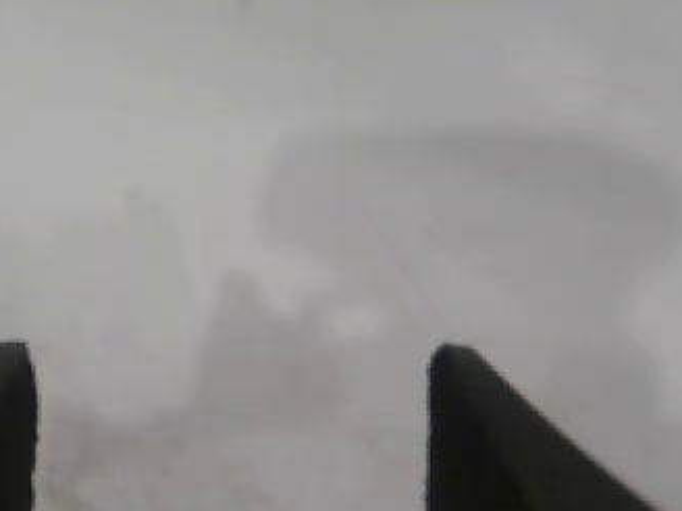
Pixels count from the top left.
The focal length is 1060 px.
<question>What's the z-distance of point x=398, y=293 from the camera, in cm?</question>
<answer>22.0</answer>
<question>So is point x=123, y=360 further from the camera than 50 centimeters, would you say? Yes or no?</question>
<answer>No.</answer>
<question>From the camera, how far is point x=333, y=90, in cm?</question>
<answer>22.4</answer>
